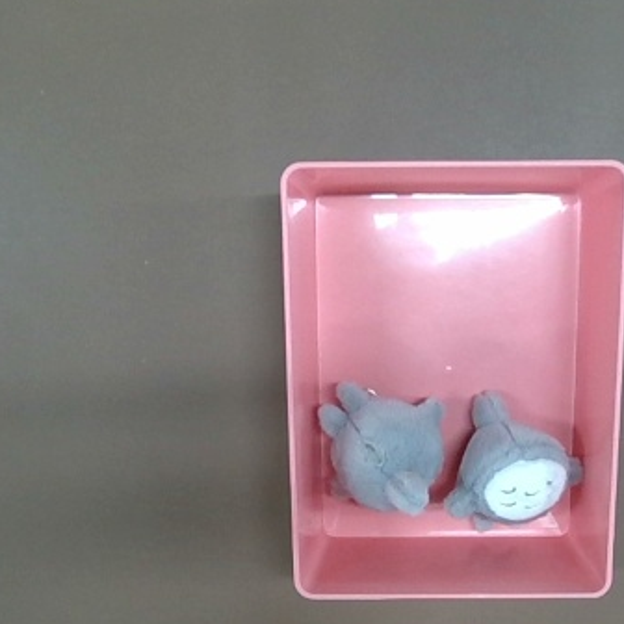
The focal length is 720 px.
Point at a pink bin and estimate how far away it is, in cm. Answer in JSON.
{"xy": [448, 279], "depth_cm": 60.2}
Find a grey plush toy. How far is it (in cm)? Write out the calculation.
Position in the image: (387, 441)
Endpoints: (333, 440), (442, 461)
Span in the image = sqrt((442 - 333)**2 + (461 - 440)**2) = 111 px
Real span ~ 9.0 cm
Distance = focal length * real span / span in the image = 720 * 9.0 / 111 = 58.4 cm
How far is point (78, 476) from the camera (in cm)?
63.5
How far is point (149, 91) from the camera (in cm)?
57.6
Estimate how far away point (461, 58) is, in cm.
56.9
